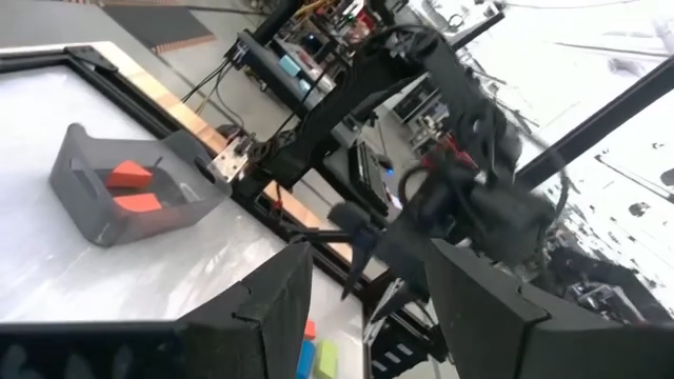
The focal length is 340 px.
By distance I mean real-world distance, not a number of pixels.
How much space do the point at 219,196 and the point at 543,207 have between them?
436 millimetres

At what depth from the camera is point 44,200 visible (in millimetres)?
393

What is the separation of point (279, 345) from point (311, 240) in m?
0.64

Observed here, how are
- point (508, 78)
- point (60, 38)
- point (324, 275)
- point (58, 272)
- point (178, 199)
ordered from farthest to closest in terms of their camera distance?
point (508, 78), point (60, 38), point (324, 275), point (178, 199), point (58, 272)

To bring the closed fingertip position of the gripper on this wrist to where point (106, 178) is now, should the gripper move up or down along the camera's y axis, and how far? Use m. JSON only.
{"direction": "up", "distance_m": 0.038}

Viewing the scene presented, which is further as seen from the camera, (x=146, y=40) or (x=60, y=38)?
(x=146, y=40)

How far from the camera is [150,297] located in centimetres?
40.9

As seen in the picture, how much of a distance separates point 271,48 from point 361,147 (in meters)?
0.44

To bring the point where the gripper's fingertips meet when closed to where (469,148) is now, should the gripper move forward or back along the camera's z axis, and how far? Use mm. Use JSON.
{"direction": "forward", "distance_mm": 248}

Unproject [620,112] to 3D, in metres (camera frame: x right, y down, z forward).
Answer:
(0.463, -0.133, 0.556)

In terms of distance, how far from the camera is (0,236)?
0.34 meters

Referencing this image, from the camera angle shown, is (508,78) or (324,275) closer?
(324,275)

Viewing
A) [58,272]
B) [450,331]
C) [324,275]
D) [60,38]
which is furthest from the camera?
[60,38]

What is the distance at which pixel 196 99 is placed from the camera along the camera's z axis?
2.56 m

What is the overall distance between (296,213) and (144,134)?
1.115ft

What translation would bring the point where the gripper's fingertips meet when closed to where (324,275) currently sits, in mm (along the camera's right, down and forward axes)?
(-42, 155, 608)

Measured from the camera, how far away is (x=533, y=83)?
4.17 meters

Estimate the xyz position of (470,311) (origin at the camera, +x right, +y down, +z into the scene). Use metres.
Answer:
(0.030, 0.027, 0.078)

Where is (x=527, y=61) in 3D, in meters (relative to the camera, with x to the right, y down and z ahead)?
(2.294, -1.607, 4.145)

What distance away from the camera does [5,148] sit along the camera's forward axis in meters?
0.40

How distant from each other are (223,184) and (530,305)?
527 millimetres

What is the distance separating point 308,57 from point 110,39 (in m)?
1.69

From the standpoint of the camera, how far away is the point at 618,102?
1.822 feet

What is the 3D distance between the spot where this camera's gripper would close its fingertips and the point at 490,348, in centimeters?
4.7

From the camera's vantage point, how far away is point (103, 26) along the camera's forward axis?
7.421ft

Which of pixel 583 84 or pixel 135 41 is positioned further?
pixel 583 84

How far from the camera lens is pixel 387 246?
0.34 metres
